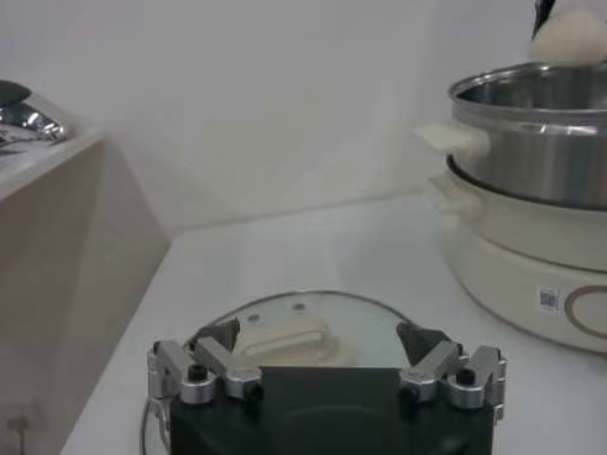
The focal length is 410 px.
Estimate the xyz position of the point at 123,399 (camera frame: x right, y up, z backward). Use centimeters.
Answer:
(-18.2, -17.4, -40.6)

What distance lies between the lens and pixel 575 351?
0.36 m

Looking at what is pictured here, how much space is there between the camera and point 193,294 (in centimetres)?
55.5

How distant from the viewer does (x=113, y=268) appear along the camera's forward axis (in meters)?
0.77

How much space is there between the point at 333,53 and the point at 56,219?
1.820 ft

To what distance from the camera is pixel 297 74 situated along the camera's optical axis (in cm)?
63.1

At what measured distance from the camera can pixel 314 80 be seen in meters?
0.64

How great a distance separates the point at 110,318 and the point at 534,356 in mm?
753

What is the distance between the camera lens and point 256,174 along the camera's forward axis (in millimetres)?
701

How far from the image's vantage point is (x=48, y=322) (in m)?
0.82

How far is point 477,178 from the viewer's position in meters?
0.37

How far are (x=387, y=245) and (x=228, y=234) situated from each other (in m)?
0.28

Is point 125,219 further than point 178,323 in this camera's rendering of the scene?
Yes

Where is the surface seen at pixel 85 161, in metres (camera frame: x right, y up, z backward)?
(-0.364, 0.110, -0.679)

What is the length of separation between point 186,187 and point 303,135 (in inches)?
8.72

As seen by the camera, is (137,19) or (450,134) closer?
(450,134)

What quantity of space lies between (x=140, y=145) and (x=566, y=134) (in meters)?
0.60

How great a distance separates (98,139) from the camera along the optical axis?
2.115ft

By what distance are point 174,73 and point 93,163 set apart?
0.21m

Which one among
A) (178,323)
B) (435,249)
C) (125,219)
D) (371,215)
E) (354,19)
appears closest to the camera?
(178,323)

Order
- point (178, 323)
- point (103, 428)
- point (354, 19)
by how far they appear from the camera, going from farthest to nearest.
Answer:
point (354, 19)
point (178, 323)
point (103, 428)

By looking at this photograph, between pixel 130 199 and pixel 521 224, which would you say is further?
pixel 130 199

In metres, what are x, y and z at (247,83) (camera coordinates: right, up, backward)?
(-0.086, 0.223, -0.636)
